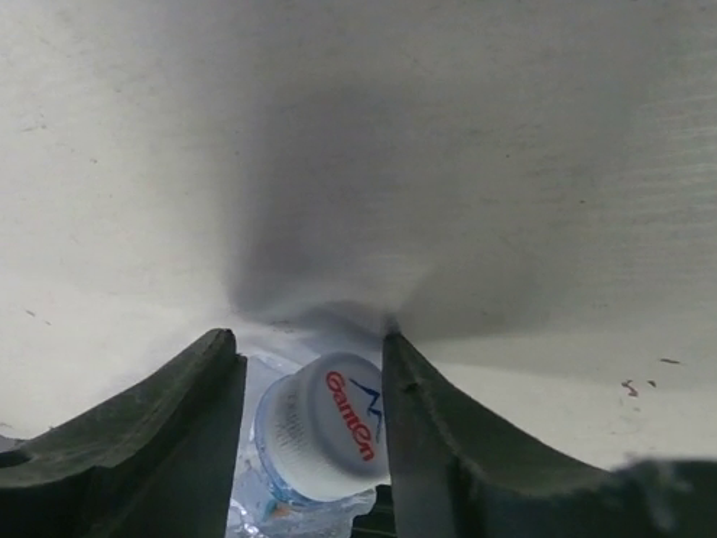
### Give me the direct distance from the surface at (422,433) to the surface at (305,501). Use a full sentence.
The 3D distance between the surface at (422,433) and the surface at (305,501) comes to 0.069 m.

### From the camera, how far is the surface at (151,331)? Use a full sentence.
From where the picture was taken, the surface at (151,331) is about 0.180 m away.

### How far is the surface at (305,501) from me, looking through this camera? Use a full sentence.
The camera's distance to the surface at (305,501) comes out to 0.144 m.

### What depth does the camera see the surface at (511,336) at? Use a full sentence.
Measured from the camera, the surface at (511,336) is 0.136 m away.

